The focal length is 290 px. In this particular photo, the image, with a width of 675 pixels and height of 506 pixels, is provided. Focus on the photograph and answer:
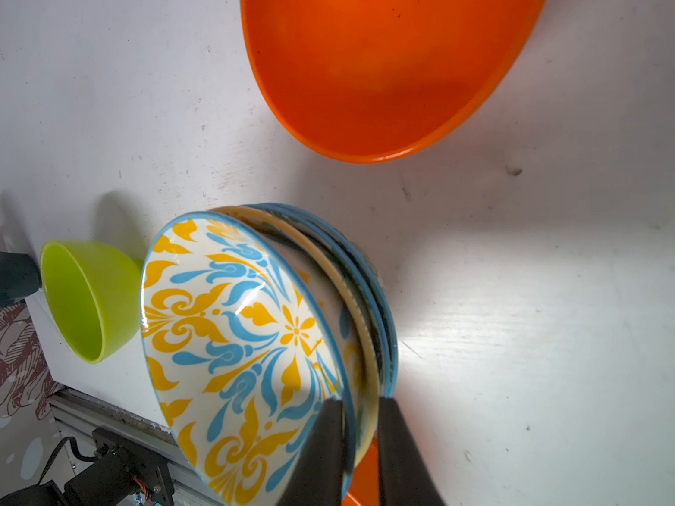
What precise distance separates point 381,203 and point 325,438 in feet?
0.393

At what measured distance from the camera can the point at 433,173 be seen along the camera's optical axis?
0.488 ft

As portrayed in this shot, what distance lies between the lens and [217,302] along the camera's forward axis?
164 millimetres

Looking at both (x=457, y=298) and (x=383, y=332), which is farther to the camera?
(x=457, y=298)

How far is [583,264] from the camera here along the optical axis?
0.124 m

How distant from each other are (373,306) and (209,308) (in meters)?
0.099

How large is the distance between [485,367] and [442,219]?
0.266 ft

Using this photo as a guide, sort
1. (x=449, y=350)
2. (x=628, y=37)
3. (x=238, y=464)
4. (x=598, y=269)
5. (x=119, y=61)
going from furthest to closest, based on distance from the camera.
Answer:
(x=119, y=61) > (x=449, y=350) > (x=238, y=464) > (x=598, y=269) > (x=628, y=37)

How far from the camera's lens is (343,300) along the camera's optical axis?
9.7 centimetres

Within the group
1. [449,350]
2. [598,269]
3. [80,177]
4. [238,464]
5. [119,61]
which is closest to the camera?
[598,269]

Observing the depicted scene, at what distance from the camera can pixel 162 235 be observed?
12.4 cm

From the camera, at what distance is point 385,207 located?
0.166m

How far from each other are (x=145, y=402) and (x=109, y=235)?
20.3 cm

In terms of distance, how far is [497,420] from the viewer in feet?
0.527

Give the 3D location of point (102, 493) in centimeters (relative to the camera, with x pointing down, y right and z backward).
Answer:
(29.4, -30.5, -40.7)

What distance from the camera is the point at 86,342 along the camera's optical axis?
11.92 inches

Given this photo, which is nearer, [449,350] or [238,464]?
[238,464]

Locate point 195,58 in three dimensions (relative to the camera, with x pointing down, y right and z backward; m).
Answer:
(-0.132, -0.102, -0.217)

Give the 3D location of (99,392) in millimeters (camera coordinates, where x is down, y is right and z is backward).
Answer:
(196, -354, -465)

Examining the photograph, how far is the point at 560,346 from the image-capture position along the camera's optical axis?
0.446 ft

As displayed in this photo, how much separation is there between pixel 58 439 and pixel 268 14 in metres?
0.856

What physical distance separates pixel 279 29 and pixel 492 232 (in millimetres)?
132

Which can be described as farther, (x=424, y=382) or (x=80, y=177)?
(x=80, y=177)
